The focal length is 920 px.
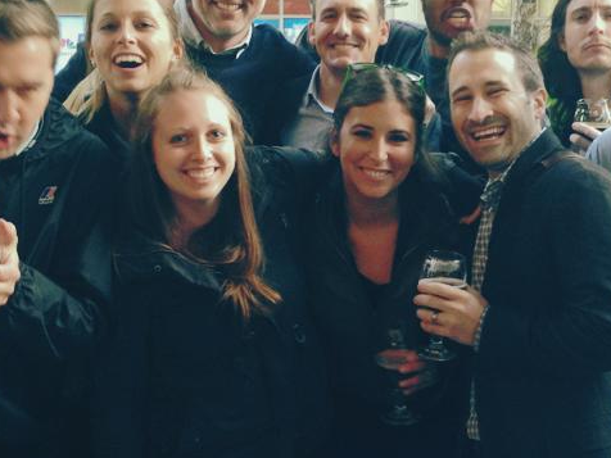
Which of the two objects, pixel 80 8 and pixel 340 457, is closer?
pixel 340 457

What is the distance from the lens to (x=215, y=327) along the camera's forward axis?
2729 mm

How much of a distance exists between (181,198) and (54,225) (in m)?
0.41

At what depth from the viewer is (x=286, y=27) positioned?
2829 cm

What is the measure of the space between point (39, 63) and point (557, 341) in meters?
1.55

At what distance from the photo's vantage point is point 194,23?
12.8 ft

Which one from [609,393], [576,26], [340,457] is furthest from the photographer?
[576,26]

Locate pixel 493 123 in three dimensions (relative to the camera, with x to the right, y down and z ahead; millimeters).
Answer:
(550, -308, 2661)

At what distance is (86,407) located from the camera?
276cm

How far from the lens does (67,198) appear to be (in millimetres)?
2633

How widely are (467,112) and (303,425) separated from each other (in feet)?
3.45

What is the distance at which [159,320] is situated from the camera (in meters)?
2.72

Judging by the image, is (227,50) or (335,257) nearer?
(335,257)

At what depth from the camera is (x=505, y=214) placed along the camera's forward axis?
2542mm

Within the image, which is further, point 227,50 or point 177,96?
point 227,50

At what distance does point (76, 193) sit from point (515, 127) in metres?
1.27

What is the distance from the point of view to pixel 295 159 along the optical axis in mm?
3070

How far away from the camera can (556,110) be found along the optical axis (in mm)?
3952

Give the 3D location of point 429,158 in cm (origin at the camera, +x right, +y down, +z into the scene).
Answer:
(40, -23, 294)

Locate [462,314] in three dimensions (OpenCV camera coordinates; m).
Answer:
(0.43, 0.23, 2.51)

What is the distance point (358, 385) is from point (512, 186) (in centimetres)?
79

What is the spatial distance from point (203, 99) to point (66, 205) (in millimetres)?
513

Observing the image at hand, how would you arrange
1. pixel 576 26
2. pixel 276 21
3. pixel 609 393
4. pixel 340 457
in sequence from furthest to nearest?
pixel 276 21 → pixel 576 26 → pixel 340 457 → pixel 609 393
